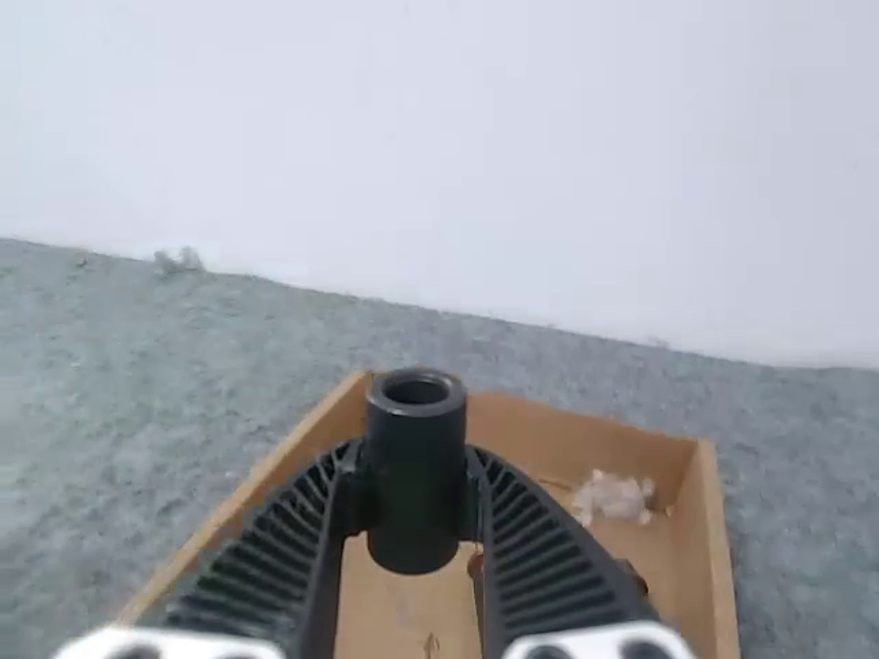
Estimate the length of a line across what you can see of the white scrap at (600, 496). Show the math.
Real span ≈ 3.4 cm
Edges: (570, 498), (654, 494)
Span in pixels = √((654 - 570)² + (498 - 494)²) = 84 px
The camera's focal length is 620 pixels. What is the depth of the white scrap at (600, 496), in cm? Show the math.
Distance from the camera = focal length · real span / span in pixels = 620 · 3.4 / 84 = 25.1 cm
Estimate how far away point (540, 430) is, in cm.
27.0
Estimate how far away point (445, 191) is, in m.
0.41
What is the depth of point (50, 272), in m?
0.49
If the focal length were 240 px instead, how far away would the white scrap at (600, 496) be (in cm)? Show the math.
Distance from the camera = focal length · real span / span in pixels = 240 · 3.4 / 84 = 9.7 cm
